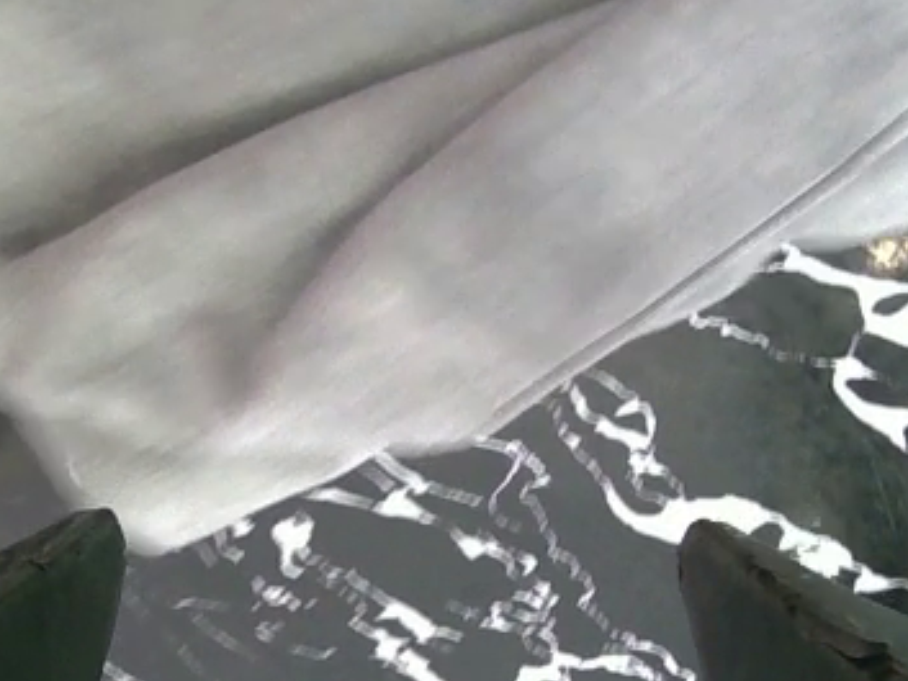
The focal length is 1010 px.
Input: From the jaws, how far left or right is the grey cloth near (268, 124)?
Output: 2.5 centimetres left
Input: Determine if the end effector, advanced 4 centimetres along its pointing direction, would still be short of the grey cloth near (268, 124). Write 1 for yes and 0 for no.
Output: 1
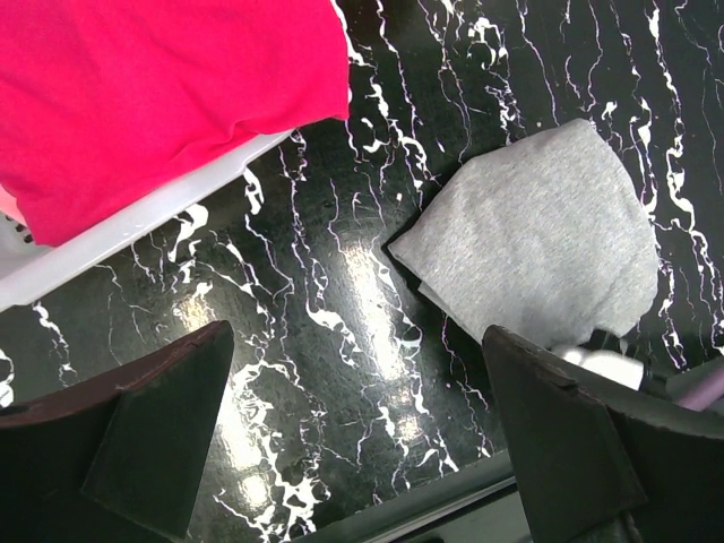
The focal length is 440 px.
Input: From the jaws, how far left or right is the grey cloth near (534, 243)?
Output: 14.0 centimetres right
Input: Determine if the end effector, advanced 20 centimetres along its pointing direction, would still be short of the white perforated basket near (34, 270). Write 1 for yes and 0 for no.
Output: 0
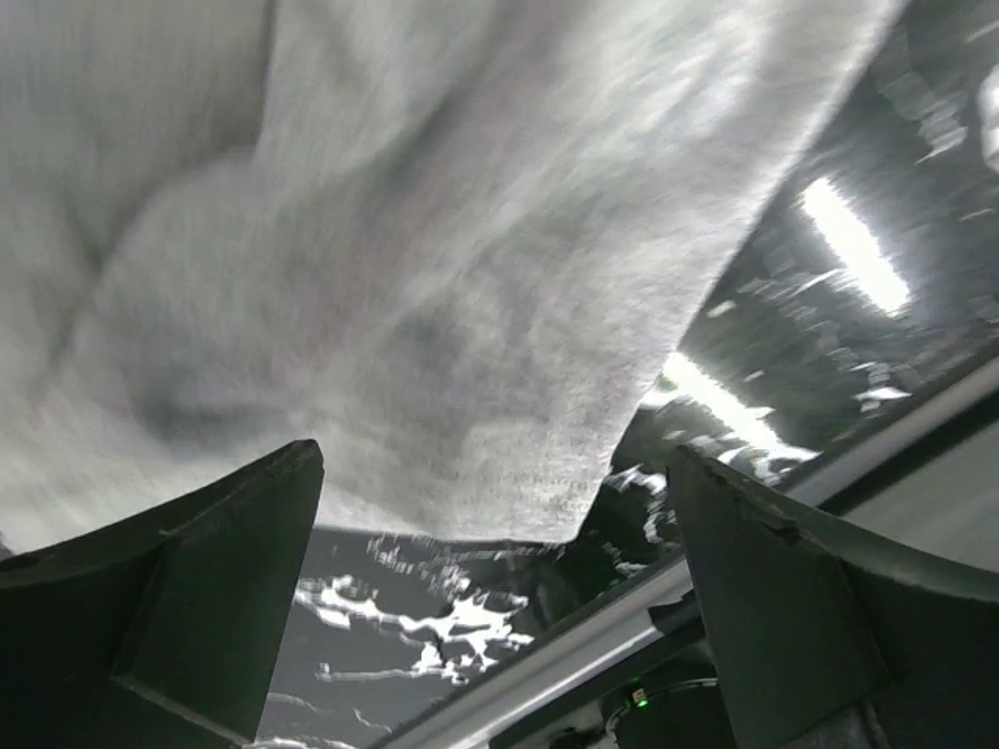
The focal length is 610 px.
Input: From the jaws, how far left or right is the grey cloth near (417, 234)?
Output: 1.4 centimetres left
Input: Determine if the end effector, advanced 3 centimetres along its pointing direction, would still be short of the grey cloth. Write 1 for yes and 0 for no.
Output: 0
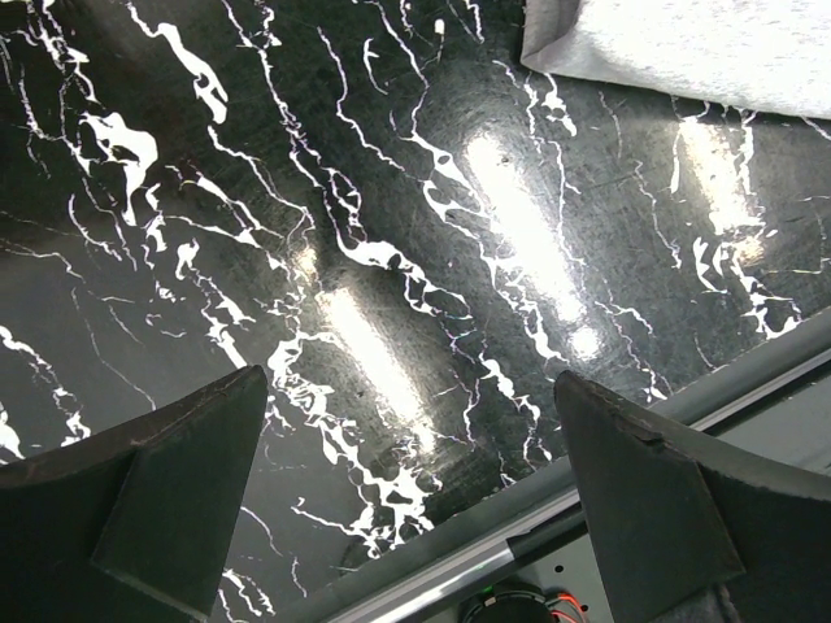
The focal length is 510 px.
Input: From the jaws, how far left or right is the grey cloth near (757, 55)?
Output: 16.8 centimetres right
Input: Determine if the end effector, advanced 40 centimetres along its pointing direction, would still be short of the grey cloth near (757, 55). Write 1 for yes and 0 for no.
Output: 0
